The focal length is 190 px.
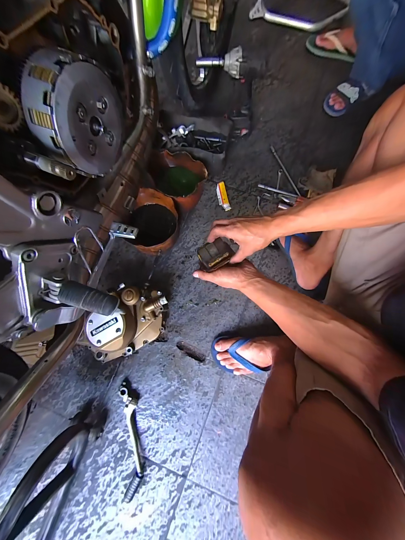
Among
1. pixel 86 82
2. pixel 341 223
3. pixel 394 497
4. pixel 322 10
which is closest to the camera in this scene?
pixel 394 497

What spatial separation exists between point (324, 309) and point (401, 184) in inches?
8.33

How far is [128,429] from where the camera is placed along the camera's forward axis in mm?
535

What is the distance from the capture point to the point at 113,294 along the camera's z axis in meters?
0.553

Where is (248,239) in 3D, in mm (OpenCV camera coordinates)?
(95, -63, 389)

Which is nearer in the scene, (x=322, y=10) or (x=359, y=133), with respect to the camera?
(x=359, y=133)

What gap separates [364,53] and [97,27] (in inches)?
33.20

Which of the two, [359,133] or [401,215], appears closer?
[401,215]

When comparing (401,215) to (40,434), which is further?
(40,434)

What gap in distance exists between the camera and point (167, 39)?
352 mm

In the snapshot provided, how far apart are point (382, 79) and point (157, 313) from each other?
1.146 metres

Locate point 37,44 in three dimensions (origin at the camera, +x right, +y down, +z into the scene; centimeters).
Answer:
(-18.9, -25.7, 21.7)

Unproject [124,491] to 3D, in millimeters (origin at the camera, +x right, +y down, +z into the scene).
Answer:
(-205, 581, 499)

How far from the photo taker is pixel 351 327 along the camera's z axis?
0.299 meters

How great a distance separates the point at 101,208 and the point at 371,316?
1.872 feet

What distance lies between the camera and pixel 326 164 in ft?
2.404

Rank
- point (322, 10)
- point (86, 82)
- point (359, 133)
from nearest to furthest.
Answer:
point (86, 82) < point (359, 133) < point (322, 10)

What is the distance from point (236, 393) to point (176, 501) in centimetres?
30.0

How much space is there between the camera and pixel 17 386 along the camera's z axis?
0.877 ft

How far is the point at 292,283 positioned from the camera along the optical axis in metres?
0.632

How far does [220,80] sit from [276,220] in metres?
0.729

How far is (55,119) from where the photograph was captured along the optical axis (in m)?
0.216

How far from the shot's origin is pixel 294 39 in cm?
85.2
